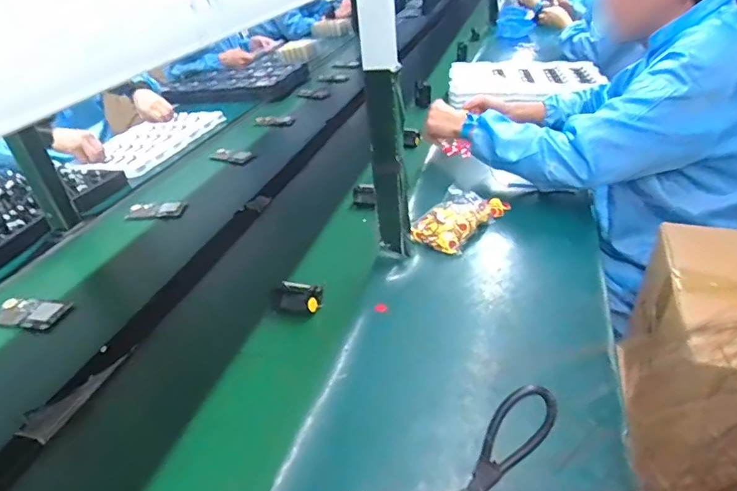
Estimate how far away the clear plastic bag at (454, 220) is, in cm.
91.1
